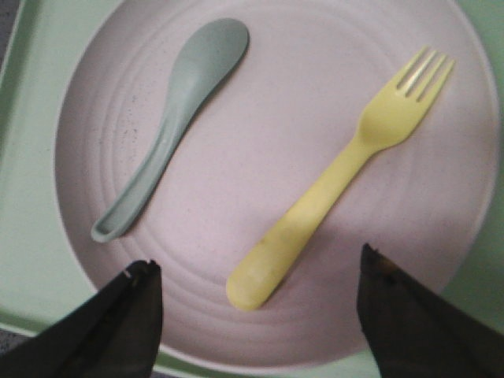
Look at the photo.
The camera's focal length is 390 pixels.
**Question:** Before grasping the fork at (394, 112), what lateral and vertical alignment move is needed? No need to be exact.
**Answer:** 71 mm to the right and 33 mm up

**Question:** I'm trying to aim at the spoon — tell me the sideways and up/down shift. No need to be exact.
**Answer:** 24 mm to the left and 62 mm up

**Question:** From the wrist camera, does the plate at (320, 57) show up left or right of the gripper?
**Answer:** right

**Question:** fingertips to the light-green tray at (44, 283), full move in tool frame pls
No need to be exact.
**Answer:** 132 mm to the left, 76 mm down and 108 mm forward

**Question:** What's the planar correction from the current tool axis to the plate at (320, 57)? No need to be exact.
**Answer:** 37 mm to the right and 59 mm up

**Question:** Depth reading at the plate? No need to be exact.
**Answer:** 221 mm

